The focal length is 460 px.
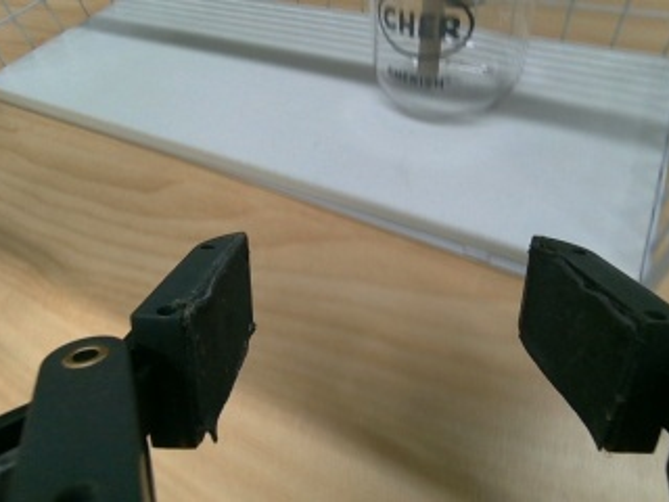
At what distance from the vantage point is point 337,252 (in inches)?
7.69

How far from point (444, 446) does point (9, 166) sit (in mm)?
278

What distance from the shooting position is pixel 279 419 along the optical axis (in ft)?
0.506

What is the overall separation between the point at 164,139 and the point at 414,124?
0.420 ft

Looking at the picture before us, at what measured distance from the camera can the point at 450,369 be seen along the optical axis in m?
0.156

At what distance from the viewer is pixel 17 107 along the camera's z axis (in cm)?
30.7

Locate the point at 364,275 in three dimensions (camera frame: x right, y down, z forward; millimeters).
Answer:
(13, 10, 186)

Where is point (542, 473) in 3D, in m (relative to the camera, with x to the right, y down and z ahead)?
(0.062, 0.066, 0.133)

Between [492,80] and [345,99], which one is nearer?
[492,80]

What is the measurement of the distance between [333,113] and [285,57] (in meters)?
0.068

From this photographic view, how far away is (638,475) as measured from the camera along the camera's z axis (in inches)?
5.06

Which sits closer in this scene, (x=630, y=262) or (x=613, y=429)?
(x=613, y=429)

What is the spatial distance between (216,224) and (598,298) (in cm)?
17.5

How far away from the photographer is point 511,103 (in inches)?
8.56

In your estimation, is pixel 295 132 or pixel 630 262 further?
pixel 295 132

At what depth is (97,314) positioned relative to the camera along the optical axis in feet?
0.631

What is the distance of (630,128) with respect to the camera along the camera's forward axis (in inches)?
7.75
